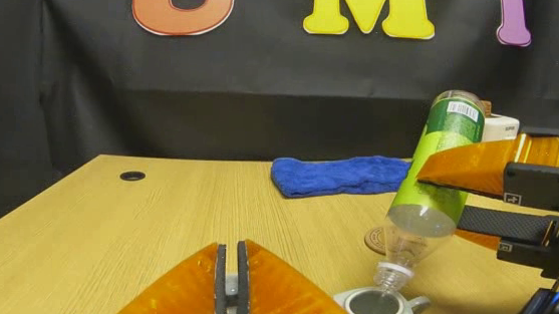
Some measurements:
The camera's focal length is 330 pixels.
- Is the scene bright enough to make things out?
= Yes, the tabletop is well lit and the main objects are easy to make out.
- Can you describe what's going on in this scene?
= A robot gripper with orange fingers is holding a green-labelled clear bottle tilted neck-down over a small light-coloured vessel on a wooden table. A folded blue cloth lies towards the back of the table, and a second pair of orange fingers points in from the bottom of the view. Behind it all hangs a dark backdrop with colourful letter shapes on it.
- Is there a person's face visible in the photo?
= No, there is no face to be seen.
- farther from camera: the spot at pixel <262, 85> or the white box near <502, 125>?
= spot at pixel <262, 85>
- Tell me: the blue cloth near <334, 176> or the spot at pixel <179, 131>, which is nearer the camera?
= blue cloth near <334, 176>
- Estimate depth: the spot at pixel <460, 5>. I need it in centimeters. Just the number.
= 66.7
